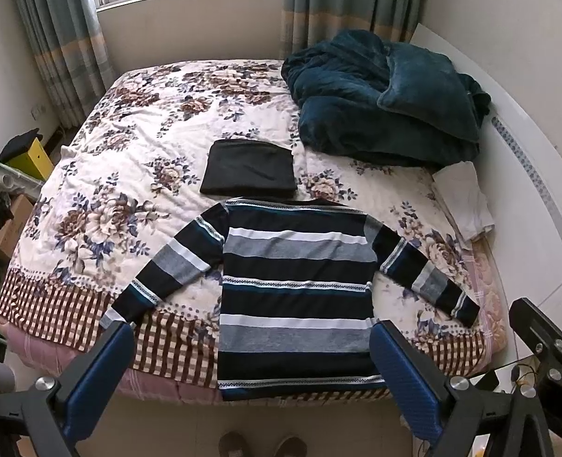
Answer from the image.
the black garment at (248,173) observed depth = 0.89 m
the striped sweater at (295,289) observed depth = 0.70 m
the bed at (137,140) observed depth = 0.98 m
